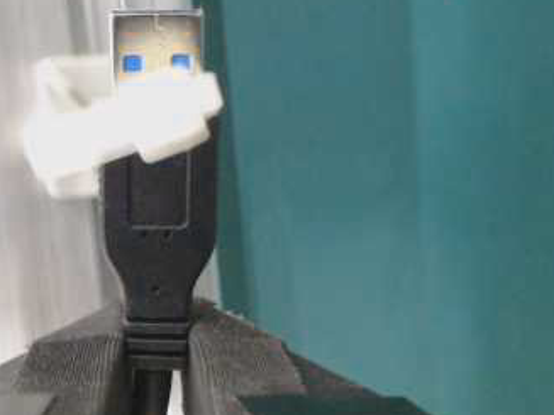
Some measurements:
What is the distance between the camera and pixel column 531, row 153? Roughly is fine. -> Pixel column 531, row 153 has a depth from the camera of 21 centimetres.
Judging from the image, how far is pixel column 265, row 222 from pixel column 122, row 121? Roughly is fine. -> From pixel column 265, row 222 to pixel column 122, row 121 it is 7 centimetres.
Let me know the depth of pixel column 156, row 268. Roughly is fine. -> The camera depth at pixel column 156, row 268 is 14 centimetres.
Range to pixel column 453, row 149? Roughly is fine. -> Relative to the camera, pixel column 453, row 149 sits at a depth of 21 centimetres.
Could you tell me how far apart pixel column 129, row 180 and pixel column 531, row 153 really are? Roughly is fine. -> In the real scene, pixel column 129, row 180 and pixel column 531, row 153 are separated by 10 centimetres, point to point.
i need the depth for pixel column 265, row 222
Roughly is fine. -> Pixel column 265, row 222 appears at a camera distance of 20 centimetres.
Please tell me the depth of pixel column 24, row 165 as seen from the camera. Roughly is fine. -> From the lens, pixel column 24, row 165 is about 17 centimetres away.
